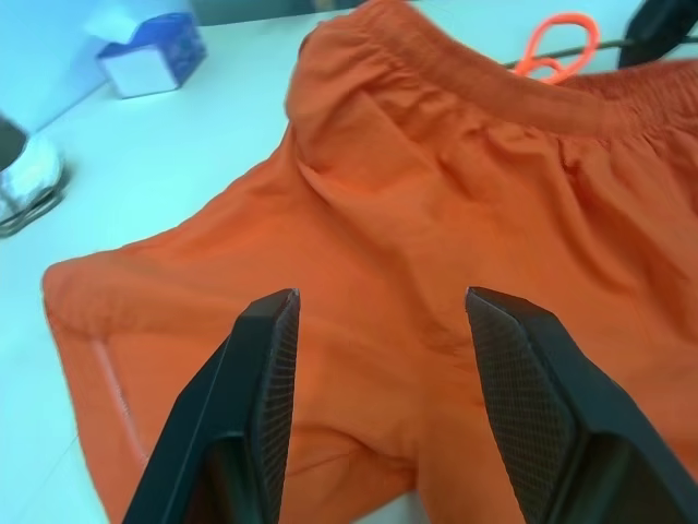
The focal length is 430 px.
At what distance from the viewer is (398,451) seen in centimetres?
16.4

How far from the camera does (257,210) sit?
27.3 cm

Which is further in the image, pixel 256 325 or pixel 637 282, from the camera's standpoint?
pixel 637 282

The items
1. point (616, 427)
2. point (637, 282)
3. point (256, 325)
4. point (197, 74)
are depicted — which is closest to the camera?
point (616, 427)

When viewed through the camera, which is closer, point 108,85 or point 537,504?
point 537,504

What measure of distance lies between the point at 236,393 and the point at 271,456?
1.3 cm

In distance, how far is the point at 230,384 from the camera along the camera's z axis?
67 millimetres

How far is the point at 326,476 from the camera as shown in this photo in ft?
0.547

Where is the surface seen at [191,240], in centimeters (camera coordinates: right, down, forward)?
(-10.0, -1.5, 27.2)

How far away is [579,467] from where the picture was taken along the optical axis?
61 mm

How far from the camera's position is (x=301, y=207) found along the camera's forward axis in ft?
0.858

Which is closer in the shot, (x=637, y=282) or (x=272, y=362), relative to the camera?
(x=272, y=362)

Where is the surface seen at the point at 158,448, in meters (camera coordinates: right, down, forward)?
(-0.027, 0.026, 0.061)

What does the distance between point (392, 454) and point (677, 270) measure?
0.492 ft

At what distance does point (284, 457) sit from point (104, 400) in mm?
175

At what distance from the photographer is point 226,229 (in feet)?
0.893

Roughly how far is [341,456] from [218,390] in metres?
0.118

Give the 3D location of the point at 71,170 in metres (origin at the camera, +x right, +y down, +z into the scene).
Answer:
(-0.283, -0.095, 0.435)

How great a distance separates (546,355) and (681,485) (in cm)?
2.2

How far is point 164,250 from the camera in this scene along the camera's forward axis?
272 mm

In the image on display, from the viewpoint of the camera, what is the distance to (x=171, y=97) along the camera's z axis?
51.9cm

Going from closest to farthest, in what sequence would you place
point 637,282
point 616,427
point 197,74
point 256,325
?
point 616,427 < point 256,325 < point 637,282 < point 197,74

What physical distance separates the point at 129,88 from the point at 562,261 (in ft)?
1.834
